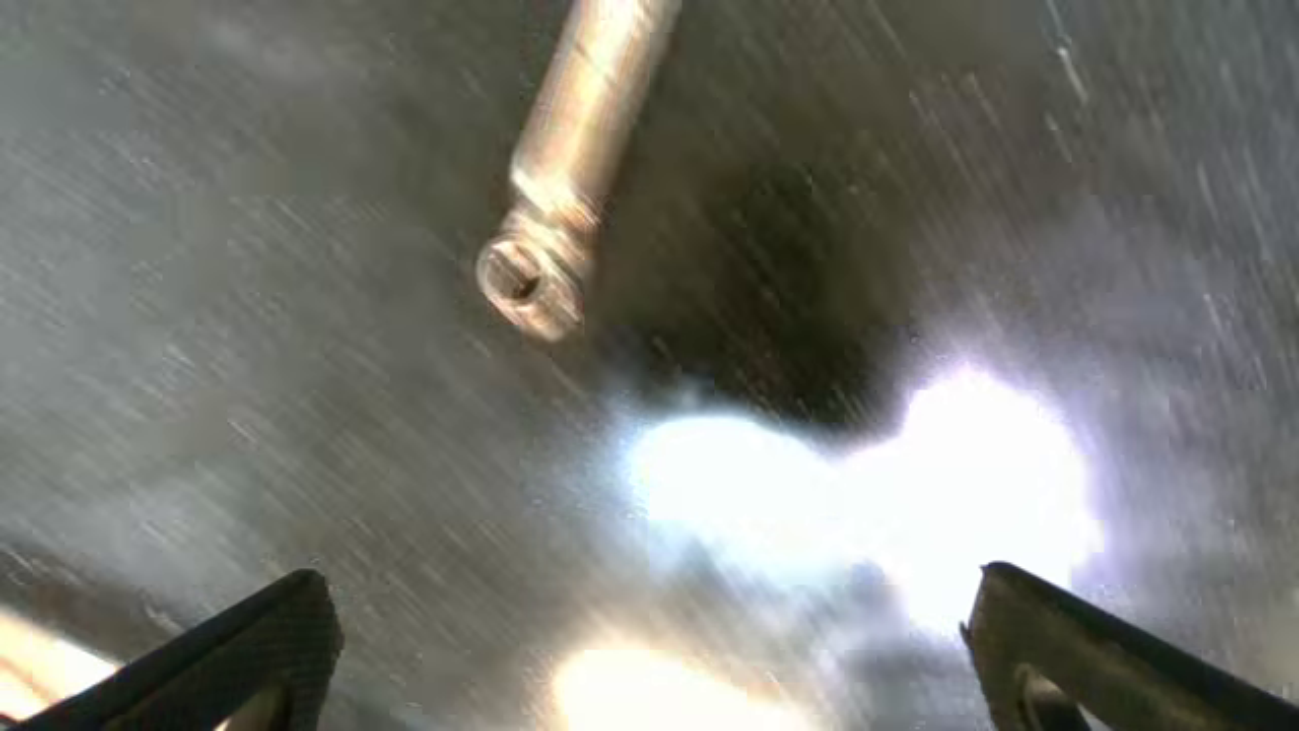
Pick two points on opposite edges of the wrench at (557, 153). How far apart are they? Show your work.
Actual size ≈ 2.5 cm
Edge pixels: (519, 141), (614, 171)
Size in pixels = sqrt((614 - 519)^2 + (171 - 141)^2) = 100 px
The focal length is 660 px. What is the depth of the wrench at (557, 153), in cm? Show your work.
Depth = focal length * actual size / size in pixels = 660 * 2.5 / 100 = 16.5 cm
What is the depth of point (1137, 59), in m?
0.137
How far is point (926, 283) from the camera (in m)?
0.156
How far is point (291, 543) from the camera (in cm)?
21.9
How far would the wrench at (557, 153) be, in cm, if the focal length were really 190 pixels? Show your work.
Depth = focal length * actual size / size in pixels = 190 * 2.5 / 100 = 4.8 cm
